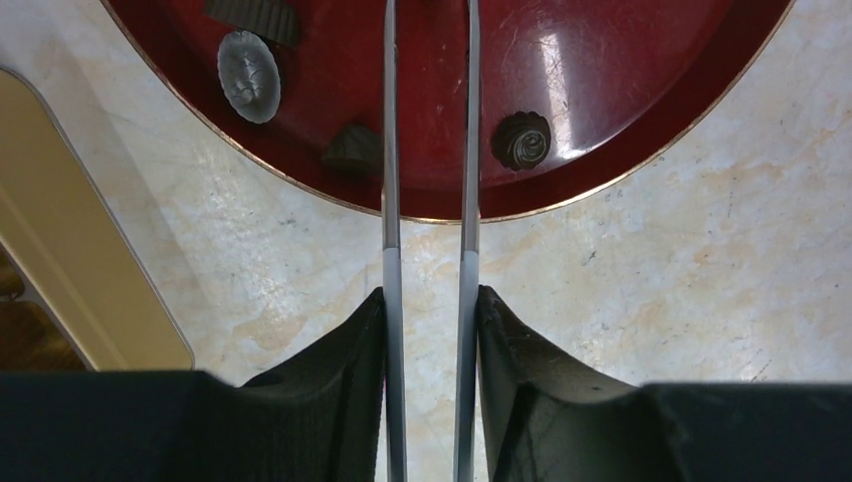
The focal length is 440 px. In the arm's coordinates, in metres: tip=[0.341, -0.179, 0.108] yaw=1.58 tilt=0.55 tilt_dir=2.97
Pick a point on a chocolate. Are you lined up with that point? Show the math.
Chocolate: at (521, 133)
Where the gripper would land: (414, 223)
Offset right in the picture ≈ 0.049 m
Offset up in the picture ≈ 0.049 m
Picture right, in the arm's axes = (cos(yaw), sin(yaw)) = (cos(1.58), sin(1.58)) = (-0.009, 1.000)
Picture up, in the arm's axes = (-sin(yaw), cos(yaw)) = (-1.000, -0.009)
Move = offset right · picture right + offset up · picture up = 0.049 · (-0.009, 1.000) + 0.049 · (-1.000, -0.009) = (-0.049, 0.049) m
New position = tip + move = (0.341, -0.179) + (-0.049, 0.049) = (0.292, -0.130) m
Length of the move = √((-0.049)² + 0.049²) = 0.069 m
Lined up (within 0.02 m)? 0.069 ≥ 0.02, so no
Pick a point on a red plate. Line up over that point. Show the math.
Red plate: at (619, 65)
Where the gripper would land: (414, 223)
Offset right in the picture ≈ 0.101 m
Offset up in the picture ≈ 0.080 m
Picture right, in the arm's axes = (cos(yaw), sin(yaw)) = (cos(1.58), sin(1.58)) = (-0.009, 1.000)
Picture up, in the arm's axes = (-sin(yaw), cos(yaw)) = (-1.000, -0.009)
Move = offset right · picture right + offset up · picture up = 0.101 · (-0.009, 1.000) + 0.080 · (-1.000, -0.009) = (-0.081, 0.100) m
New position = tip + move = (0.341, -0.179) + (-0.081, 0.100) = (0.260, -0.079) m
Length of the move = √((-0.081)² + 0.100²) = 0.129 m
Lined up already (within 0.02 m)? 0.129 ≥ 0.02, so no
